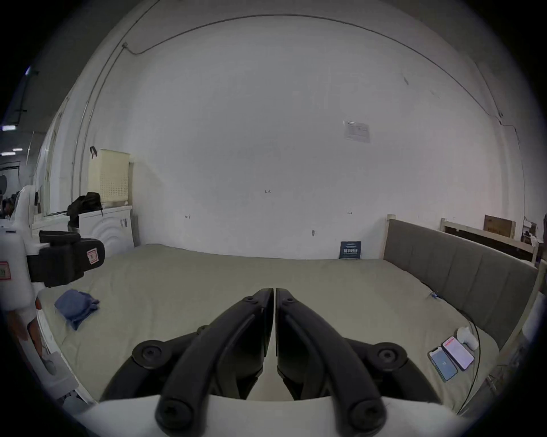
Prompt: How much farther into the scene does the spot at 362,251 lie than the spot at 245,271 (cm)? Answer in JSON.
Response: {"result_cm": 25.2}

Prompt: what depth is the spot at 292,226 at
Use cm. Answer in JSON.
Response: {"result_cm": 112.4}

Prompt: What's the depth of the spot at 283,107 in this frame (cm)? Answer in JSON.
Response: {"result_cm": 101.0}

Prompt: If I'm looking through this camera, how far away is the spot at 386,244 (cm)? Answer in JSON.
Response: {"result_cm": 100.7}

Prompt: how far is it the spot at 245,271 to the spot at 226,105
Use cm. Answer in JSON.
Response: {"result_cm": 120.3}

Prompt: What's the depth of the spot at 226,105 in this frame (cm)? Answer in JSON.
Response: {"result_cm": 101.7}

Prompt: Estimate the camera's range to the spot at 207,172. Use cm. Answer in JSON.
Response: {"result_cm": 109.9}

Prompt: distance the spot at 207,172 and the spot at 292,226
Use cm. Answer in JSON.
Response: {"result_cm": 73.5}

